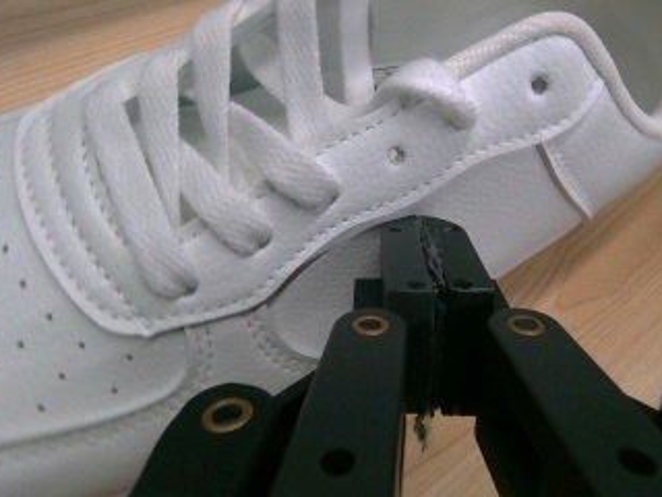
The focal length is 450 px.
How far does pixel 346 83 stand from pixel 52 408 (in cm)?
9.9

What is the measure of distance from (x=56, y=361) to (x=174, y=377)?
2.6cm

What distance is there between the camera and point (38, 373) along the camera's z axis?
0.105 metres

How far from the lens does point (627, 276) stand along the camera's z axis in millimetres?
182

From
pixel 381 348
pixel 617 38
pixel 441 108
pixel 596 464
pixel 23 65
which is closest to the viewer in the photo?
pixel 596 464

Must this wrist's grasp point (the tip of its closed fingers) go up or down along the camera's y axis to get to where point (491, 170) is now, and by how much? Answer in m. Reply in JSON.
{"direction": "up", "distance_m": 0.020}

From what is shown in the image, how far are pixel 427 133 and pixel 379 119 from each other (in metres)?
0.011

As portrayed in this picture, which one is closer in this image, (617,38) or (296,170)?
(296,170)

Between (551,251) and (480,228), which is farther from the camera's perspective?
(551,251)

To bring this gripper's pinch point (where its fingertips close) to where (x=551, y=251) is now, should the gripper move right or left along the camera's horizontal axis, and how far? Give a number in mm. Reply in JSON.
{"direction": "right", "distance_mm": 72}

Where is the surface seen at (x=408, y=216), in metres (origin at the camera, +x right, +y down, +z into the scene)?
(0.019, -0.008, 0.107)

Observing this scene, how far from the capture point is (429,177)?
4.00 inches

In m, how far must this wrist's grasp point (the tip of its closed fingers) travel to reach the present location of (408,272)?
0.028

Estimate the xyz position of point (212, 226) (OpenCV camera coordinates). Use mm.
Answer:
(-26, -5, 101)

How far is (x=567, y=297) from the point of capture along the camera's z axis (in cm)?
17.4

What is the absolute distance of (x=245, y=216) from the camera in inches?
3.94

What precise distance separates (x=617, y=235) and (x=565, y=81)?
12.0 cm

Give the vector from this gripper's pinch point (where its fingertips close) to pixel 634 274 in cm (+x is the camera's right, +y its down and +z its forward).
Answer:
(11.1, 0.9, 7.2)

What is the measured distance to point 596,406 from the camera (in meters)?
0.052

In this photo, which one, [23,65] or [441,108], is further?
[23,65]

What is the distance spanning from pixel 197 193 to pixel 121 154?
0.75 inches

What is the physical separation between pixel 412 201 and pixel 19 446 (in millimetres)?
101

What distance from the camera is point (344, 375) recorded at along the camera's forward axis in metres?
0.062

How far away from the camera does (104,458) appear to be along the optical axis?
0.105 meters

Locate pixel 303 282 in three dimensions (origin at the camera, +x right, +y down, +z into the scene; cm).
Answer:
(-0.6, 0.8, 10.8)

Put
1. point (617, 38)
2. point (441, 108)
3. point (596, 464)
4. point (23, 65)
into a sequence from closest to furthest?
point (596, 464) → point (441, 108) → point (617, 38) → point (23, 65)

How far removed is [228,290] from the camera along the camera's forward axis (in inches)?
4.09
